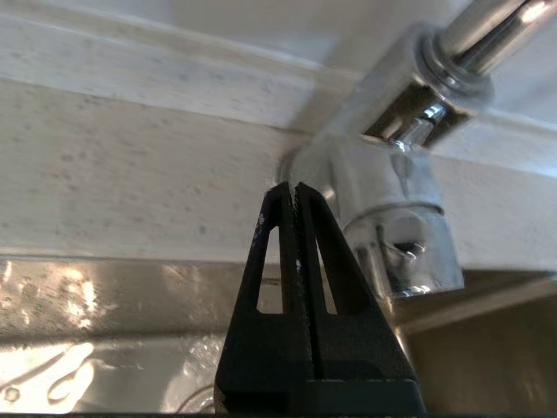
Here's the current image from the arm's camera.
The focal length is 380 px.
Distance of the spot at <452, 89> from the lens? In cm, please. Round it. around 16 cm
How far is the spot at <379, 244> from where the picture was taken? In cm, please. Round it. around 17 cm
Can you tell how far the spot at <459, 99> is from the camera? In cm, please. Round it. around 16 cm
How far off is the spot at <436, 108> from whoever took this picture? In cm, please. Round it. around 16 cm
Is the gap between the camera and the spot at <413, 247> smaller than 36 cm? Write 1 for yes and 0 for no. 1
